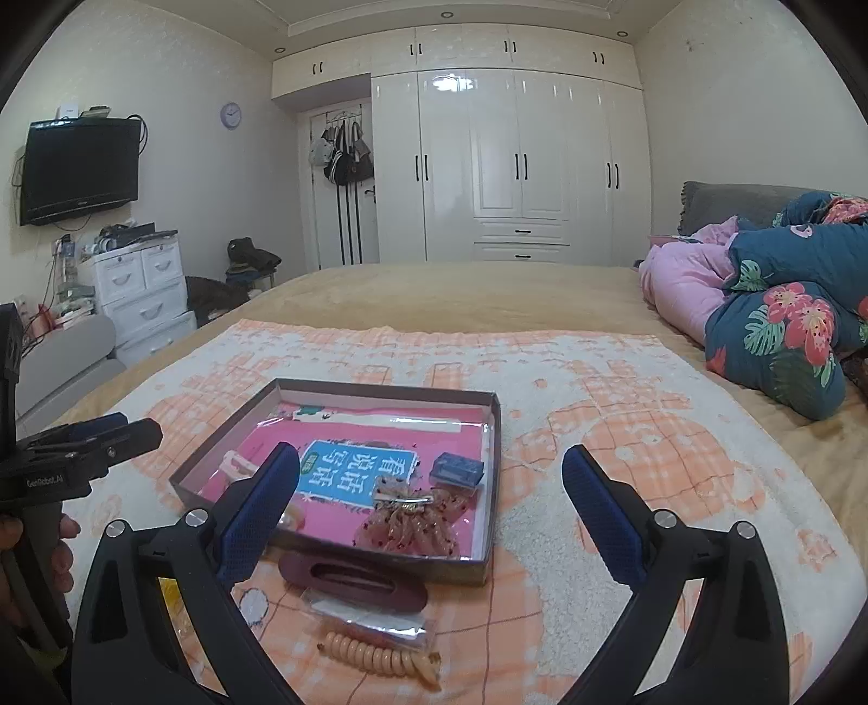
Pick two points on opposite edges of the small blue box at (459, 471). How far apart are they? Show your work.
Actual span ≈ 4.5 cm
Edge pixels: (433, 465), (482, 477)
Span in the image = √((482 - 433)² + (477 - 465)²) = 50 px
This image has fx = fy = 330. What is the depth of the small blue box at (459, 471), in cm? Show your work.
Depth = focal length · actual span / span in the image = 330 · 4.5 / 50 = 29.7 cm
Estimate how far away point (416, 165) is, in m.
2.36
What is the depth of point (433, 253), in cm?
263.4
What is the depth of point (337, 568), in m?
0.20
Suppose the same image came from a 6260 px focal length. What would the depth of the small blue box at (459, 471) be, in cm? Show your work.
Depth = focal length · actual span / span in the image = 6260 · 4.5 / 50 = 563.4 cm
